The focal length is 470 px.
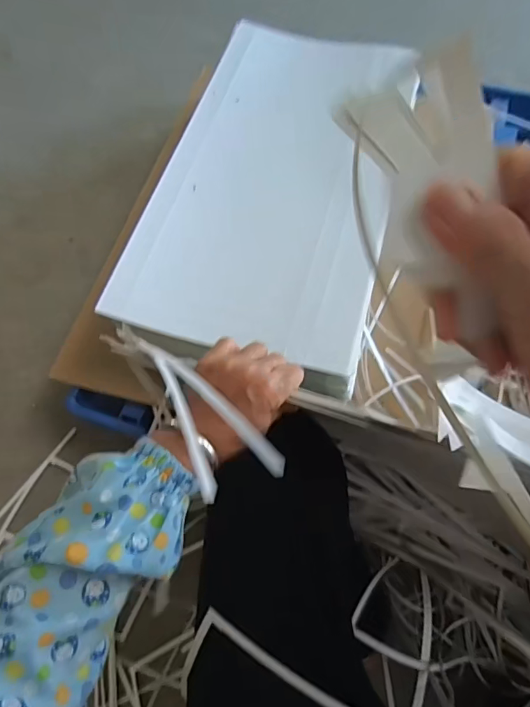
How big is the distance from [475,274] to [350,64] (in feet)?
2.814

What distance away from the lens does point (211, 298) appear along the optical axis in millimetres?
671

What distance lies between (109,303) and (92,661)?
0.439 m

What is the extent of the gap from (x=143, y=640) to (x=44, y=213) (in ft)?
3.085

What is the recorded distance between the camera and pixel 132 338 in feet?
1.400

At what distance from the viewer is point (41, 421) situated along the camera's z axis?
92.2cm

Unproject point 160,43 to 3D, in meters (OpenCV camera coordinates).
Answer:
(-0.310, -0.917, 1.396)

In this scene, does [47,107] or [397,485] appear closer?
[397,485]

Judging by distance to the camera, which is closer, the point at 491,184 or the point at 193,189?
the point at 491,184

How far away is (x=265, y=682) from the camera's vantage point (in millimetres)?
397

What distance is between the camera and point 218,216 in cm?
73.2

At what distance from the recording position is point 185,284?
67.3cm

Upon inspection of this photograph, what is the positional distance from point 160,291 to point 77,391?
26.3 centimetres

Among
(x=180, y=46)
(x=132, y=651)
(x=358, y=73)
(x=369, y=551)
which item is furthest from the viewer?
(x=180, y=46)

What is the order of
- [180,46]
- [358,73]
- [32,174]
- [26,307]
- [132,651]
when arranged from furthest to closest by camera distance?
[180,46] > [32,174] > [26,307] > [358,73] > [132,651]

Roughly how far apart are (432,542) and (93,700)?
22.37 inches

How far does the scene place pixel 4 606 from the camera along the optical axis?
0.953ft

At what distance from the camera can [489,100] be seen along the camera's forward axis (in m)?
1.128

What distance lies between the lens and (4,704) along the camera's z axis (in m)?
0.262

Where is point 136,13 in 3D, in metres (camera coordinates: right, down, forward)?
(-0.375, -0.990, 1.371)

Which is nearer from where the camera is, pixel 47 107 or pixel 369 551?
pixel 369 551

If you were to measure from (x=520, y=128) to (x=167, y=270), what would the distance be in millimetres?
872

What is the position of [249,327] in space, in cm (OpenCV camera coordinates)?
(-2.2, -3.7, 65.7)
